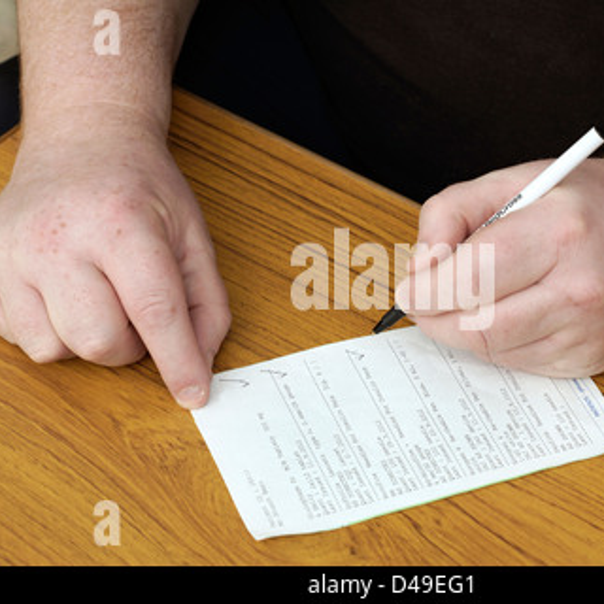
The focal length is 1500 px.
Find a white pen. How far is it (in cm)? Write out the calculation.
Position in the image: (525, 197)
Edges: (372, 331), (597, 134)
Size in pixels = sqrt((597 - 372)**2 + (331 - 134)**2) = 299 px
True size ~ 13.9 cm
Distance from the camera = focal length * true size / size in pixels = 1500 * 13.9 / 299 = 69.7 cm
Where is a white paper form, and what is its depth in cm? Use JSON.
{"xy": [389, 429], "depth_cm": 68.0}
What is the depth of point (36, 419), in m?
0.669
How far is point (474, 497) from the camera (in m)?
0.663
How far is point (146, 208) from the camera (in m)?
0.708
